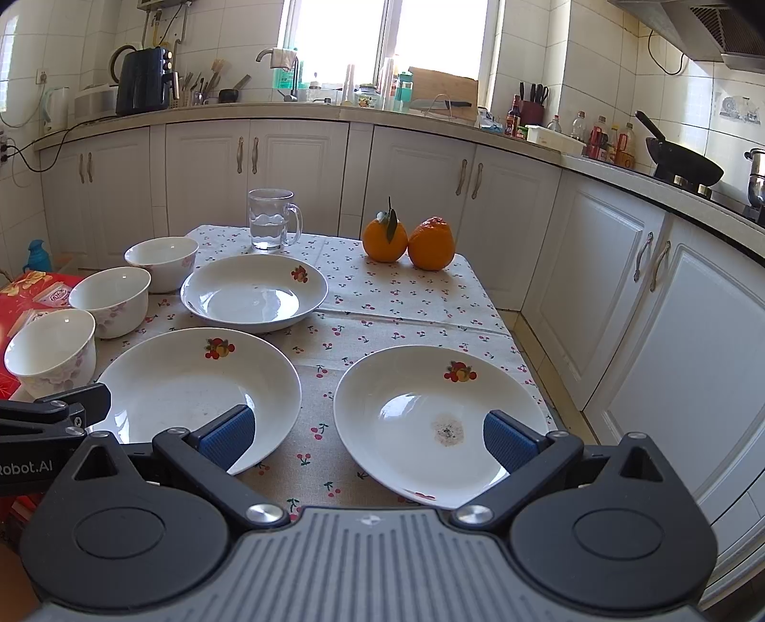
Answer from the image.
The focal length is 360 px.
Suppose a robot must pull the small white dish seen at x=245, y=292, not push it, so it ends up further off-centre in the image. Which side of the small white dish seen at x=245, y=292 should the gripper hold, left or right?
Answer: left
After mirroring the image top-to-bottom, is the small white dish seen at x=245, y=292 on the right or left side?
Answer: left
